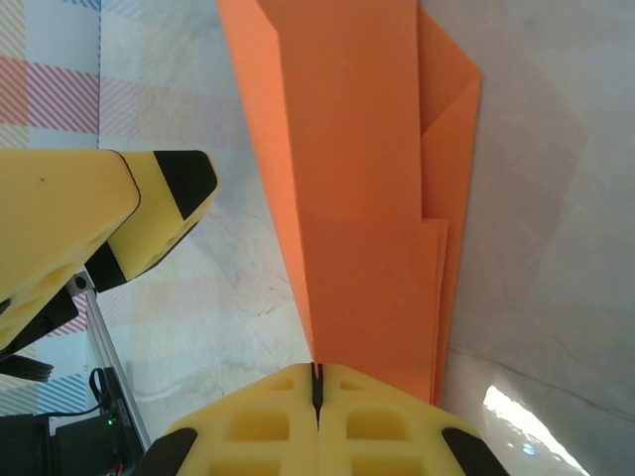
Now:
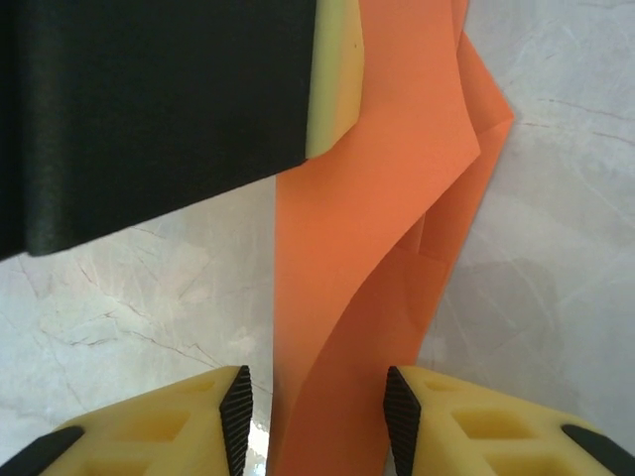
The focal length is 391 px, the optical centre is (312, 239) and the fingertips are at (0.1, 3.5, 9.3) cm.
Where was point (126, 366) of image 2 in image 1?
[290, 321]
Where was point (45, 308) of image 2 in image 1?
[239, 295]
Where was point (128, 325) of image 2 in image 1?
[284, 292]
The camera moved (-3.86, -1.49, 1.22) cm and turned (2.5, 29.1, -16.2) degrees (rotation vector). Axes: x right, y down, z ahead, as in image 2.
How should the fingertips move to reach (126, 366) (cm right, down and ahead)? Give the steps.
Match in image 1: (290, 321)
Lens distortion: small
With the camera's turn undone = (290, 321) rotated by (-2.5, -29.1, 16.2) degrees = (34, 314)
Shift in x = 34 - 126 = -92 px
Pixels from centre = 34 - 312 = -278 px
Depth = (focal length * move right - pixels from centre * move ahead) / shift = (391 * (-3.86) - (-278) * 1.22) / (-92) = (-1509.26 - (-339.16)) / (-92) = -1170.1 / (-92) = 12.7 cm
Right of the camera = (x - centre x) * depth / focal length = (126 - 312) * 12.7 / 391 = -6.0 cm
Down from the camera = (y - centre y) * depth / focal length = (366 - 239) * 12.7 / 391 = 4.1 cm
Offset = (right, down, depth) - fingertips = (-6.0, 4.1, 12.7) - (0.1, 3.5, 9.3) = (-6.1, 0.6, 3.4) cm
If I closed now, would that point be between the fingertips? no
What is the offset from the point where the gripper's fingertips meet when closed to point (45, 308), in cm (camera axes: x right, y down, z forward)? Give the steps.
Match in image 1: (239, 295)
Lens distortion: small
With the camera's turn undone = (239, 295) rotated by (-2.5, -29.1, 16.2) degrees = (-33, 268)
Shift in x = -33 - 45 = -78 px
Pixels from centre = -33 - 312 = -345 px
Depth = (focal length * move right - pixels from centre * move ahead) / shift = (391 * (-3.86) - (-345) * 1.22) / (-78) = (-1509.26 - (-420.9)) / (-78) = -1088.36 / (-78) = 14.0 cm
Right of the camera = (x - centre x) * depth / focal length = (45 - 312) * 14.0 / 391 = -9.6 cm
Down from the camera = (y - centre y) * depth / focal length = (308 - 239) * 14.0 / 391 = 2.5 cm
Offset = (right, down, depth) - fingertips = (-9.6, 2.5, 14.0) - (0.1, 3.5, 9.3) = (-9.7, -1.0, 4.7) cm
If I closed now, would that point be between the fingertips? no
